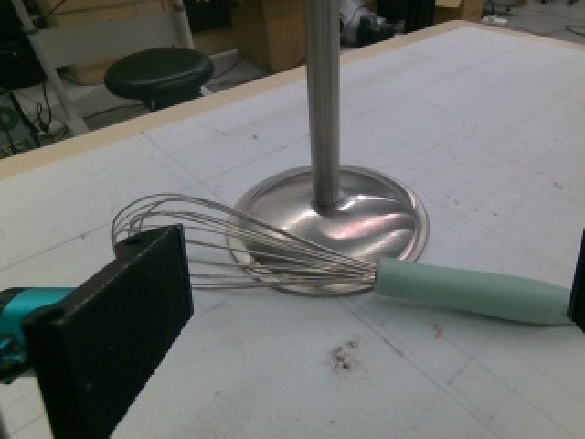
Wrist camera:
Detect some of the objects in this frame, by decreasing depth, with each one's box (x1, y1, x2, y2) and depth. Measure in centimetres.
- cardboard box: [230, 0, 305, 73], 210.5 cm
- black round stool: [104, 48, 214, 110], 109.2 cm
- metal paper towel holder: [236, 0, 428, 262], 29.4 cm
- whisk with green handle: [112, 194, 570, 324], 27.4 cm

